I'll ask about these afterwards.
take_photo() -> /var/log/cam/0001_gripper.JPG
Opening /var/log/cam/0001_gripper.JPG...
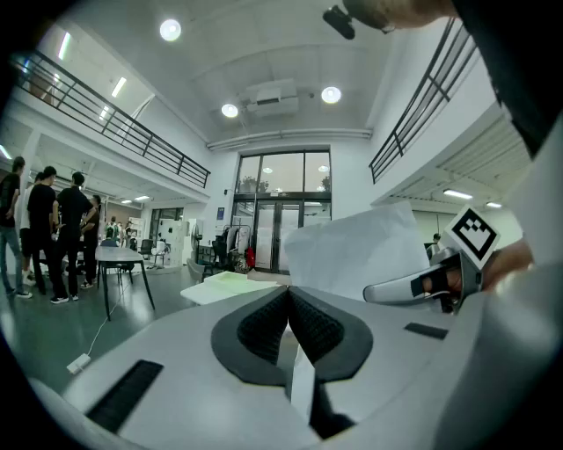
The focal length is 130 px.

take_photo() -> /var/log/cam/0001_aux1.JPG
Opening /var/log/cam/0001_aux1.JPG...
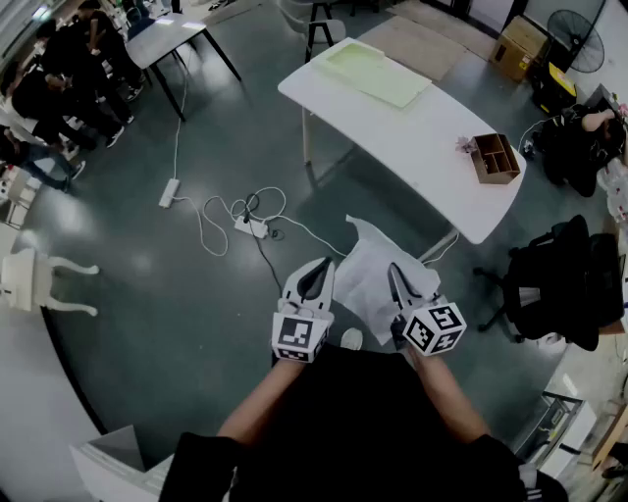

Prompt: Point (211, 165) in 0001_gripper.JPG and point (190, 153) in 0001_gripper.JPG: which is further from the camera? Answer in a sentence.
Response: When point (211, 165) in 0001_gripper.JPG and point (190, 153) in 0001_gripper.JPG are compared by camera distance, the farther is point (211, 165) in 0001_gripper.JPG.

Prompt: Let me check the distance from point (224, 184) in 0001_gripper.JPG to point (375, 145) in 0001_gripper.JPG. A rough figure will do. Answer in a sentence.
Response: Going straight from point (224, 184) in 0001_gripper.JPG to point (375, 145) in 0001_gripper.JPG covers 5.3 metres.

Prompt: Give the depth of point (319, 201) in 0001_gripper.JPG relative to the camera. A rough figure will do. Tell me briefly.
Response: Point (319, 201) in 0001_gripper.JPG appears at a camera distance of 4.2 metres.

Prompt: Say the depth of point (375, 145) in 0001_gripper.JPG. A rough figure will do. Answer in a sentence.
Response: The z-distance from the camera to point (375, 145) in 0001_gripper.JPG is 3.3 metres.

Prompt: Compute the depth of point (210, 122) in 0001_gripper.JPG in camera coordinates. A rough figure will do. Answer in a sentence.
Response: The range from the camera to point (210, 122) in 0001_gripper.JPG is 4.1 metres.

